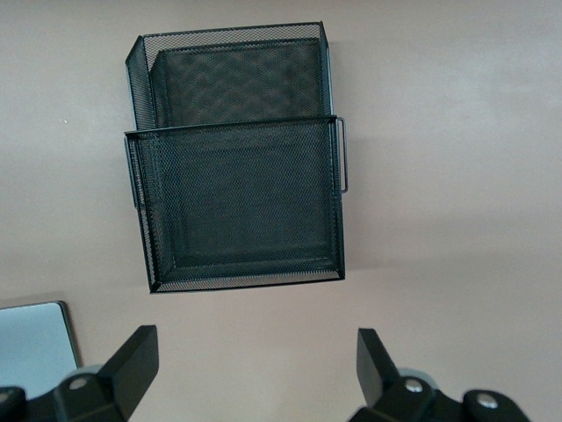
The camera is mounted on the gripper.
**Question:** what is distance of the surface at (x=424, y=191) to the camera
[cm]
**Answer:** 55.7 cm

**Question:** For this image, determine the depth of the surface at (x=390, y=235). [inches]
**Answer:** 22.4 in

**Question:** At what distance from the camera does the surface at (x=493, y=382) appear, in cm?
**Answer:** 61.4 cm

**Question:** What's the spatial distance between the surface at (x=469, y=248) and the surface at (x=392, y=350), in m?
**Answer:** 0.224 m

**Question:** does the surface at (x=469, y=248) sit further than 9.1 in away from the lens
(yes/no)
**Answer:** Yes

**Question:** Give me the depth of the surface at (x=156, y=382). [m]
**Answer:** 0.614 m

